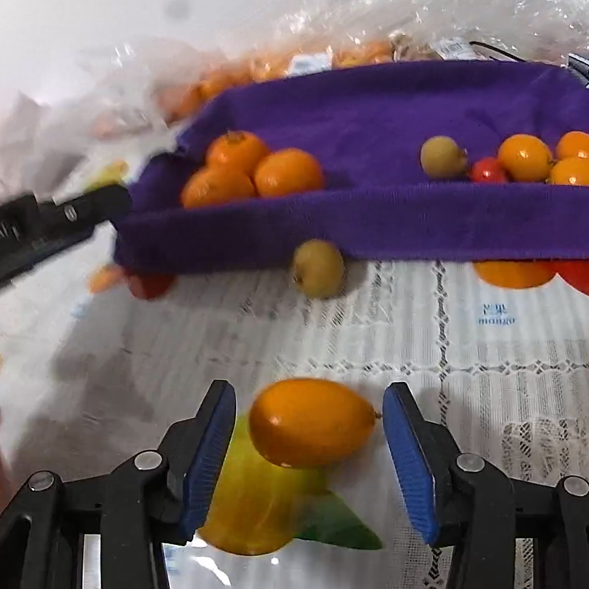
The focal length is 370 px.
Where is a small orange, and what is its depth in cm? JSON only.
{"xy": [287, 172], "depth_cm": 19.6}
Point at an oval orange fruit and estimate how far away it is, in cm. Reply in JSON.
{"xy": [525, 156], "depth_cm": 17.0}
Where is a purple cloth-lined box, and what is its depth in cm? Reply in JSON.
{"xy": [363, 120], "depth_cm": 27.8}
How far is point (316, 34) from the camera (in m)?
0.37
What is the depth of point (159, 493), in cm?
6.8
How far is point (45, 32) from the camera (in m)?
0.41
